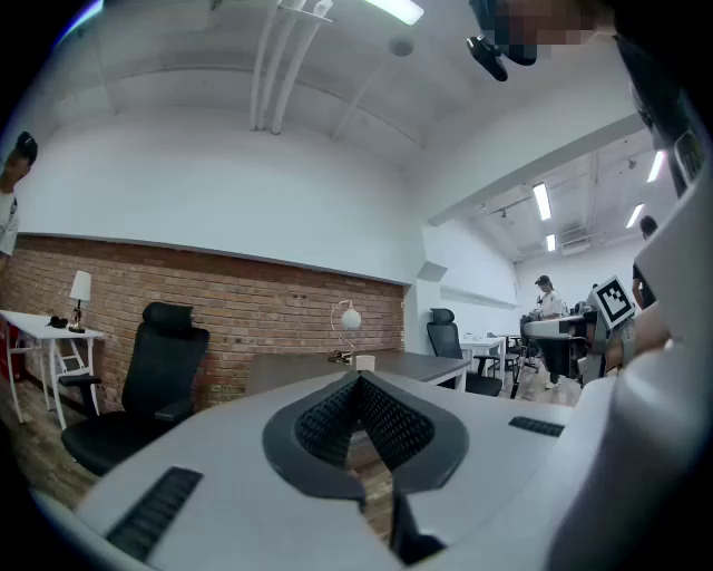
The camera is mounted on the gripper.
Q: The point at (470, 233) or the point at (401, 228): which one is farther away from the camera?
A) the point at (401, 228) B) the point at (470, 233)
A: B
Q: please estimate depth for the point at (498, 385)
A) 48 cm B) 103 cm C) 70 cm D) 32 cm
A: B
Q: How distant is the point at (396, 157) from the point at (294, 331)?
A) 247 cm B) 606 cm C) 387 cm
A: A
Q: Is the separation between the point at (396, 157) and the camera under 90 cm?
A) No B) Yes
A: A
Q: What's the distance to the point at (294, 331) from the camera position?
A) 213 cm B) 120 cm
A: B
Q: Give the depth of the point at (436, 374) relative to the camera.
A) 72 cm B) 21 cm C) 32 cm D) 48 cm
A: A
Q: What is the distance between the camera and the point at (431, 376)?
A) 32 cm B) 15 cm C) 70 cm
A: C
